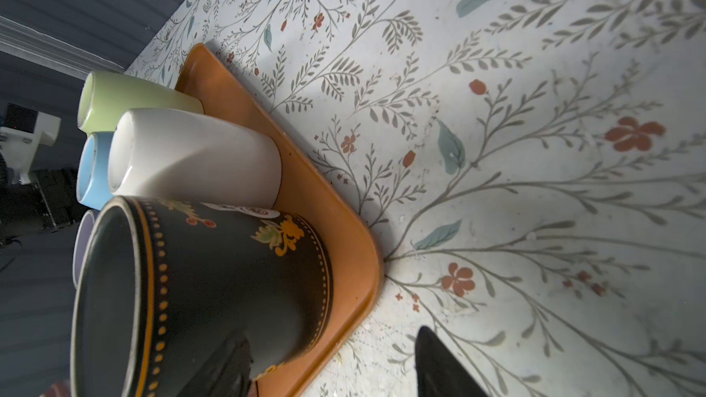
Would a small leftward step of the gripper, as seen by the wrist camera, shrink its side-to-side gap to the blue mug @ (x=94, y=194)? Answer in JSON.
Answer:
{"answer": "yes"}
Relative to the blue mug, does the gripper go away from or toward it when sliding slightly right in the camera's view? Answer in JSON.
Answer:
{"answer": "away from"}
